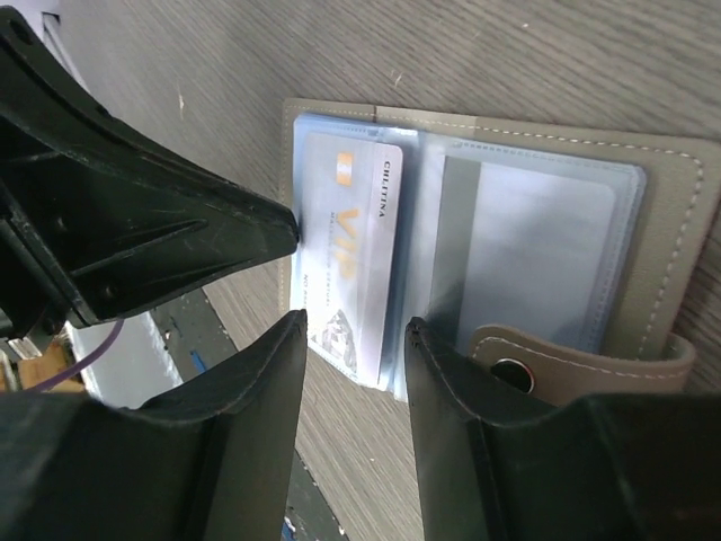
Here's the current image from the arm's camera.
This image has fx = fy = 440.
[INFO] distance from camera to point [438, 375]: 3.6 inches
[INFO] deeper object, point [216, 81] vs point [674, 239]: point [216, 81]
[INFO] point [126, 70] depth (from camera): 13.4 inches
[INFO] point [2, 133] distance from lens: 5.0 inches
[INFO] depth at point [453, 280]: 5.2 inches
[INFO] point [39, 46] range from camera: 5.8 inches
[INFO] distance point [126, 70] to point [674, 239]: 15.0 inches
